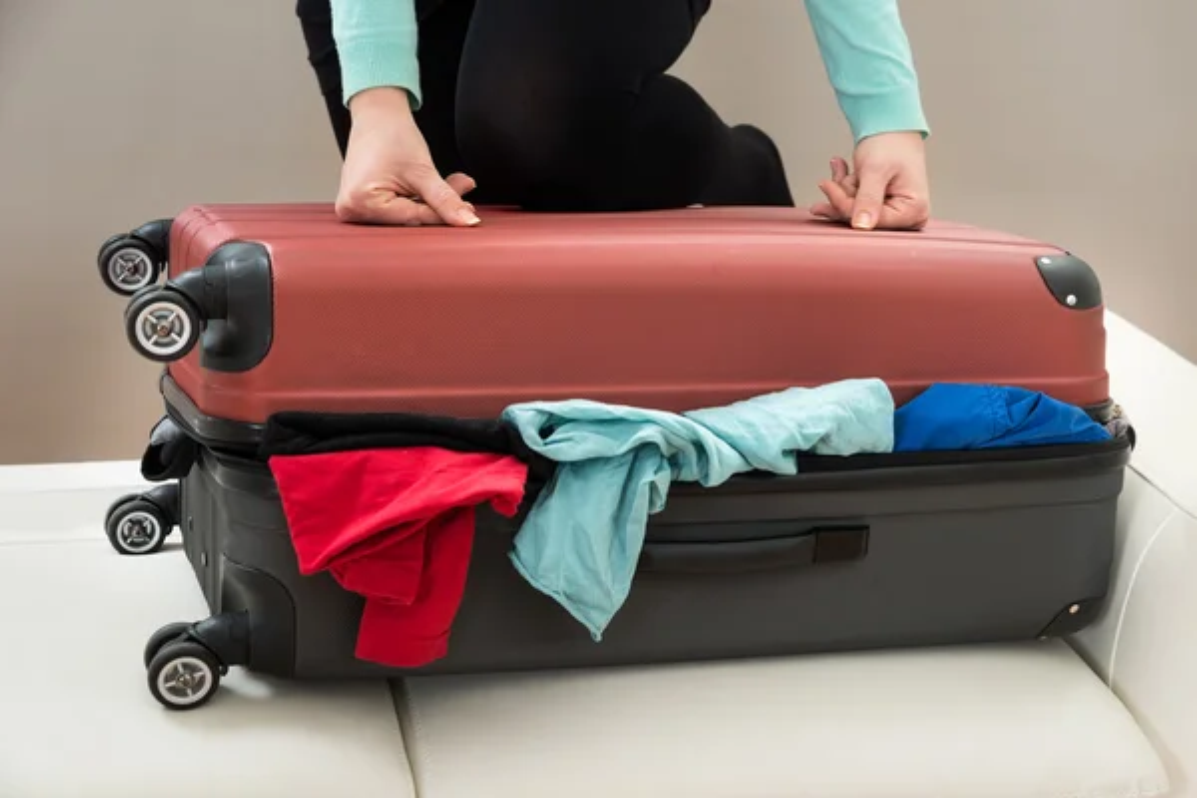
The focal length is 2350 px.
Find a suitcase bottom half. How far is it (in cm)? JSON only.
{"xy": [689, 607], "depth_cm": 178.3}
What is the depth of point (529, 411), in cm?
168.7
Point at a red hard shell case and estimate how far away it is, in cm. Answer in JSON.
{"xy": [615, 308], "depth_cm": 173.2}
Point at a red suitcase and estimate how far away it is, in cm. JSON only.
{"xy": [619, 350], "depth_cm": 174.0}
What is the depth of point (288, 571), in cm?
169.1
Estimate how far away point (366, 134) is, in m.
1.871
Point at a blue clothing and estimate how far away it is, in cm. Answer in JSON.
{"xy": [659, 455], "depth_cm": 169.8}
